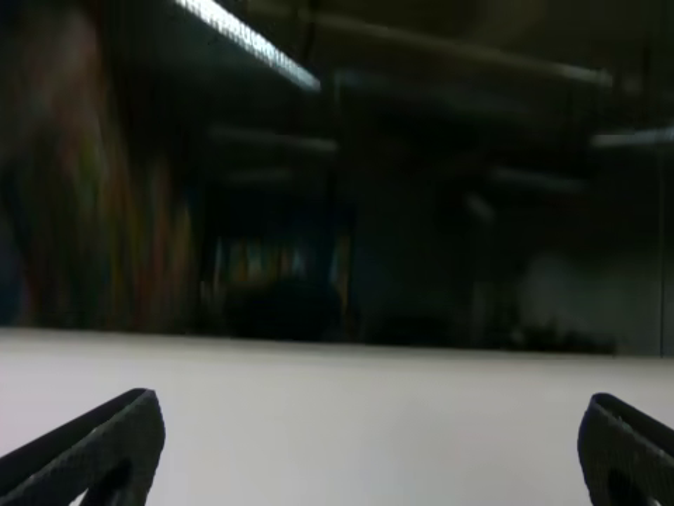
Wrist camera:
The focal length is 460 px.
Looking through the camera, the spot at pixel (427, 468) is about 28.5in away.
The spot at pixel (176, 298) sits 30.3in from the camera.
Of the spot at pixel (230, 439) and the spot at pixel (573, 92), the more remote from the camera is the spot at pixel (573, 92).
